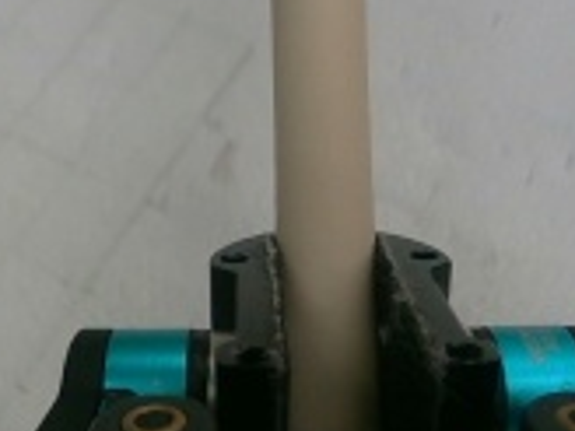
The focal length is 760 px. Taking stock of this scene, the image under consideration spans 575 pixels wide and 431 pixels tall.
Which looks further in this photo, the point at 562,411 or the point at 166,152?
the point at 166,152

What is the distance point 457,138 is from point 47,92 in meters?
0.096

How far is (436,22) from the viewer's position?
0.616 ft

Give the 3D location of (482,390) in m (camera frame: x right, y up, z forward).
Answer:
(0.019, -0.017, 0.075)

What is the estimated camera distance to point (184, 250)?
0.526 feet

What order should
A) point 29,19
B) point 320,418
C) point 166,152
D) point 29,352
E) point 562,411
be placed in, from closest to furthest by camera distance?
point 562,411 < point 320,418 < point 29,352 < point 166,152 < point 29,19

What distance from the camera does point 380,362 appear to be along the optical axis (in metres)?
0.096

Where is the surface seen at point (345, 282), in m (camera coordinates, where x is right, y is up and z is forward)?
(0.007, -0.009, 0.099)

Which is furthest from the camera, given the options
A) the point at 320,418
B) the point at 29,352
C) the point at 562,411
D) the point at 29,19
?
the point at 29,19

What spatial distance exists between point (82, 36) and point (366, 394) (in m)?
0.130

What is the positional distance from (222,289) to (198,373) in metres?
0.019

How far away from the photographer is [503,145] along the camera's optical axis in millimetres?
171

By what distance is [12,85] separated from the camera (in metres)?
0.183

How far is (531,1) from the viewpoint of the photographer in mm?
190

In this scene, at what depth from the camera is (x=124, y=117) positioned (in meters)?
0.177

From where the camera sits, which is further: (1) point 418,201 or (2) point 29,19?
(2) point 29,19

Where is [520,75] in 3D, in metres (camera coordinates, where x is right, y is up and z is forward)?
(0.053, 0.032, 0.179)

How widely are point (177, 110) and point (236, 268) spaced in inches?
3.48

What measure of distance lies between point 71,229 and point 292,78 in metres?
0.074

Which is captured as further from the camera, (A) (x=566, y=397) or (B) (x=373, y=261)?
(B) (x=373, y=261)

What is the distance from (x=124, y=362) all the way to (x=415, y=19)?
0.134 meters

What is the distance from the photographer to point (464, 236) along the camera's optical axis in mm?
160

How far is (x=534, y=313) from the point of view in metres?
0.152
